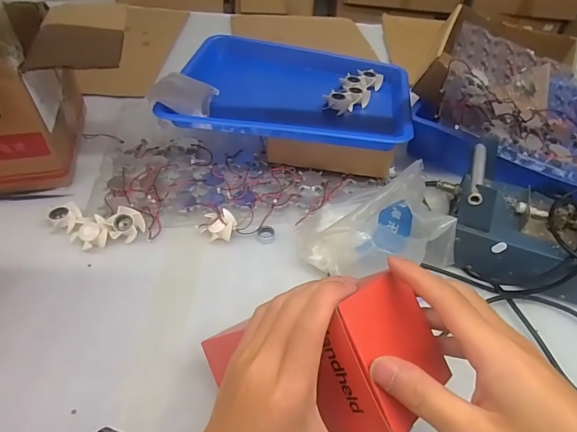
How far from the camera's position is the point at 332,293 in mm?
227

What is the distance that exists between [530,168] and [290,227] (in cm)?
32.5

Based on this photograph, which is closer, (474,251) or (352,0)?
(474,251)

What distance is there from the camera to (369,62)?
2.110 feet

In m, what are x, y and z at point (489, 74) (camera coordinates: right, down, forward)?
(0.309, -0.218, 0.589)

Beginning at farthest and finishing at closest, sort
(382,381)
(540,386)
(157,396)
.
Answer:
(157,396) > (382,381) > (540,386)

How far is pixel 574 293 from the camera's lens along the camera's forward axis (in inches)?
17.63

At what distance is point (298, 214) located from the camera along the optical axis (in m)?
0.55

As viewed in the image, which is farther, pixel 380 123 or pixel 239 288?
pixel 380 123

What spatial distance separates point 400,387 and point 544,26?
6.965 feet

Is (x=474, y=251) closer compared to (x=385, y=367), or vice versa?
(x=385, y=367)

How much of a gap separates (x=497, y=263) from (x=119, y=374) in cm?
43.3

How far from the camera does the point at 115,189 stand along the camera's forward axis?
1.818 ft

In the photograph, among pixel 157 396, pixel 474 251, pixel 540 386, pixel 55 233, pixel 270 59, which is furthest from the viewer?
pixel 270 59

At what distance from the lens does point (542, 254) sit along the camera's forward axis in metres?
0.43

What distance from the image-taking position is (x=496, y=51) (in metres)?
0.63

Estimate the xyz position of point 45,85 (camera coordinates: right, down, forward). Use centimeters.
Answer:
(-31.8, -17.2, 53.3)

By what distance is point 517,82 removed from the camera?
585mm

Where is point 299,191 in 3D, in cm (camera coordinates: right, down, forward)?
(1.6, -3.5, 57.0)

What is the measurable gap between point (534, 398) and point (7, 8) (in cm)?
73.6

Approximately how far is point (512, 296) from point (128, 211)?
18.97 inches

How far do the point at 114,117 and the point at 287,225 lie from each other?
372 millimetres

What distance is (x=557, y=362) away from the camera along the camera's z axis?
40.5 cm
